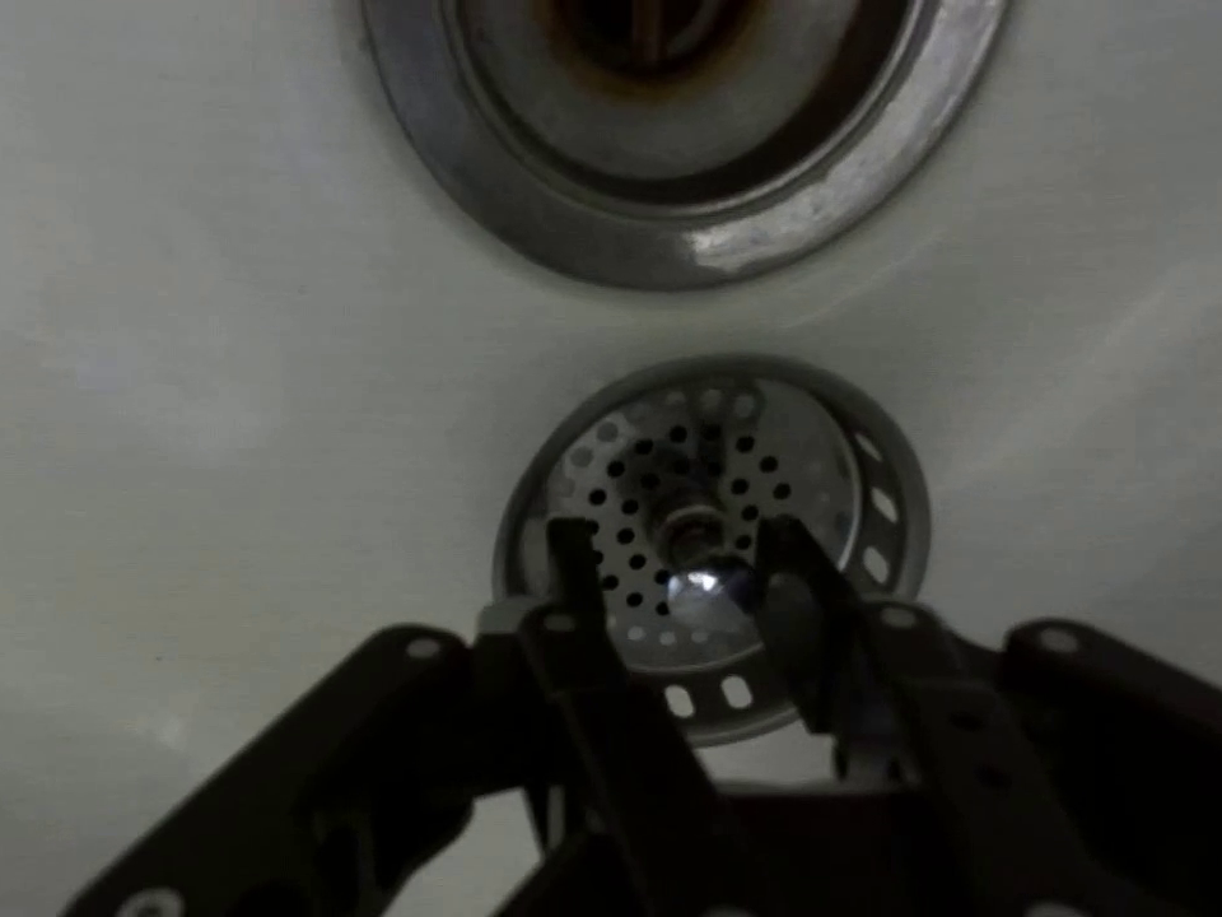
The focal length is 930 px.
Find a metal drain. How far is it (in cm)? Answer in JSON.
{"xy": [567, 217], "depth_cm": 18.0}
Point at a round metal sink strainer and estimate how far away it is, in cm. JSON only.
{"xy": [632, 504], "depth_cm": 19.1}
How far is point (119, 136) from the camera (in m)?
0.17
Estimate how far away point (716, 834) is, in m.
0.08
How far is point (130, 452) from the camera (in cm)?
19.8
